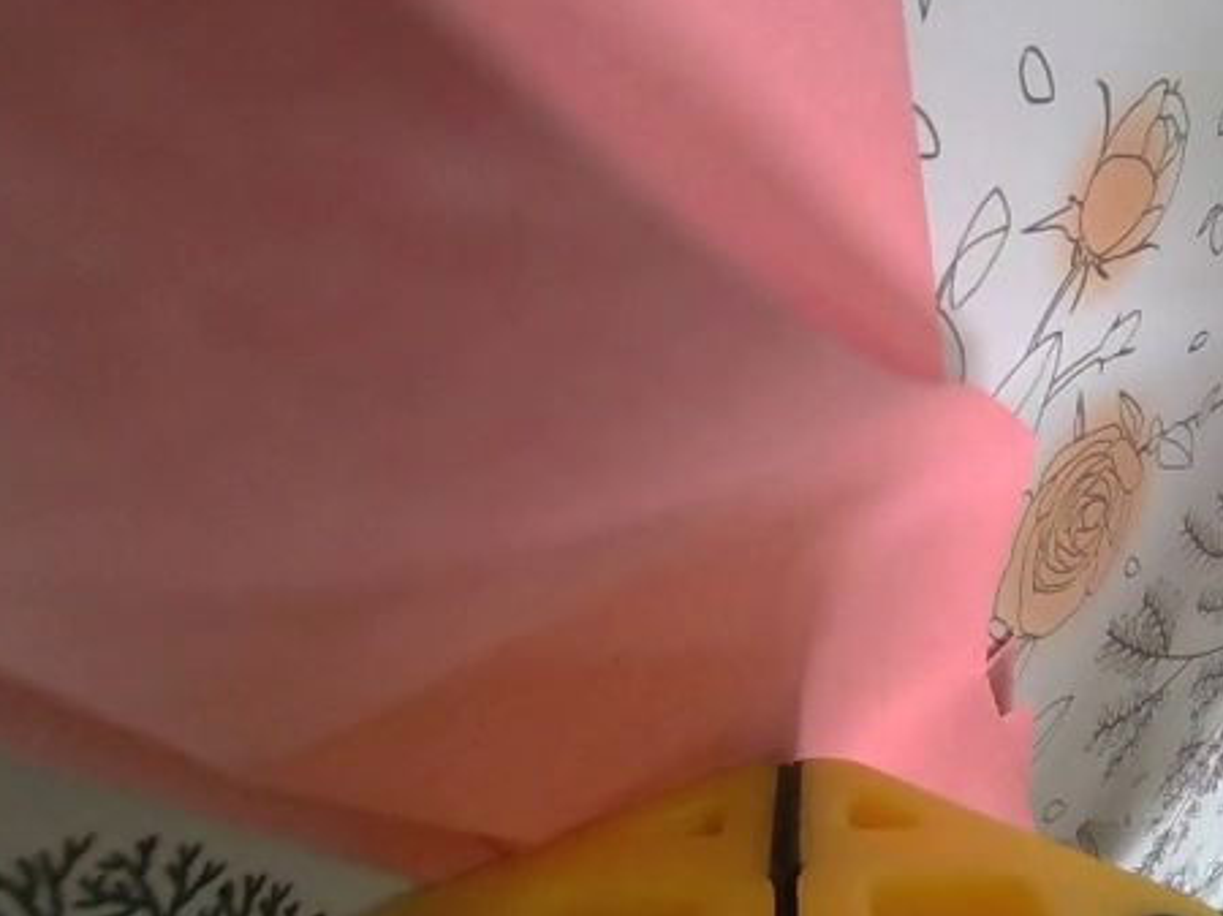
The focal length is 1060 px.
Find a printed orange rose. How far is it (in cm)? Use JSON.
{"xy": [1080, 506], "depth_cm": 11.9}
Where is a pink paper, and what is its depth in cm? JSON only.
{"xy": [428, 447], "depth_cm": 5.8}
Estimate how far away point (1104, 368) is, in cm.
11.2
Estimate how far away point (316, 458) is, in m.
0.05
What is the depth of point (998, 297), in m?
0.09
